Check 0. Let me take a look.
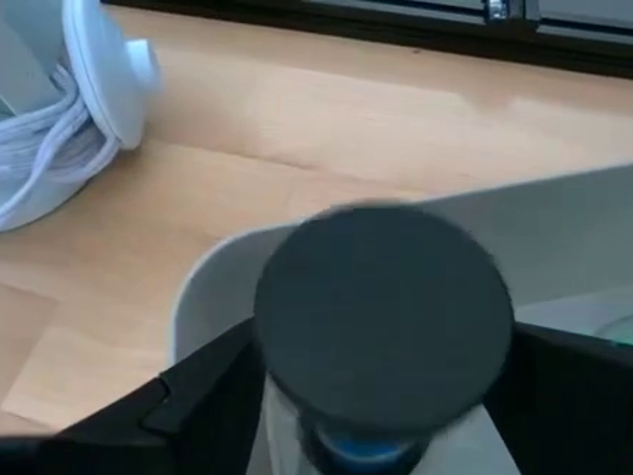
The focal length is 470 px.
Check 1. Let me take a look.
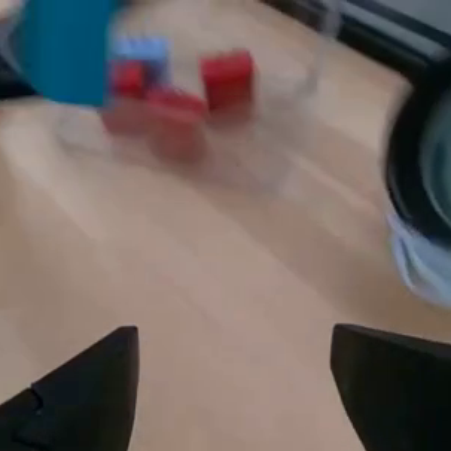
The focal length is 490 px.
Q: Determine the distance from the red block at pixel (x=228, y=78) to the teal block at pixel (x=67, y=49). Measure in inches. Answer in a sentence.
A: The segment joining the red block at pixel (x=228, y=78) and the teal block at pixel (x=67, y=49) has a length of 11.8 inches.
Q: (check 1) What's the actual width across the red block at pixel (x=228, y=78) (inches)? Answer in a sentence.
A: To fit around the red block at pixel (x=228, y=78), the fingers should spread 1.8 inches.
